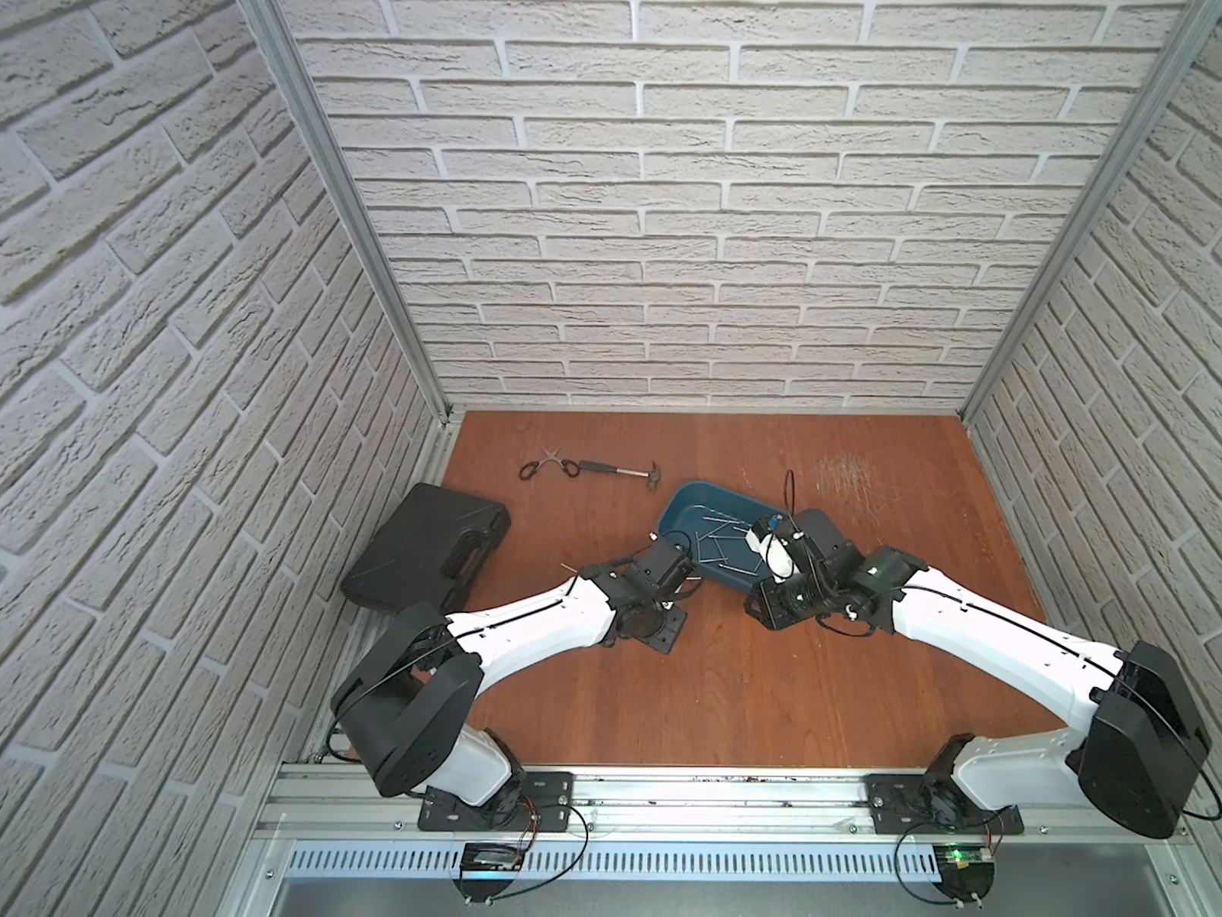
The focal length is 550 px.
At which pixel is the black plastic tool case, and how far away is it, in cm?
(433, 531), 96.5 cm
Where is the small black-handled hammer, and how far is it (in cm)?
(653, 476), 110.3 cm
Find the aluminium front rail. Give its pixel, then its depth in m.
(622, 827), 0.748 m
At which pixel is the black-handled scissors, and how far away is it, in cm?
(528, 471), 112.0 cm
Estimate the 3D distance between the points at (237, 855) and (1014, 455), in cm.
140.5
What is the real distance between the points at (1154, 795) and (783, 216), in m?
0.86
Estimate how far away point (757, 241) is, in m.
0.97
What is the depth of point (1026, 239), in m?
0.96
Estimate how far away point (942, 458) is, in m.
1.16
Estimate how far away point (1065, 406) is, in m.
0.96
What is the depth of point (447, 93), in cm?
78.9
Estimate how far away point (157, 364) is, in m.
0.57
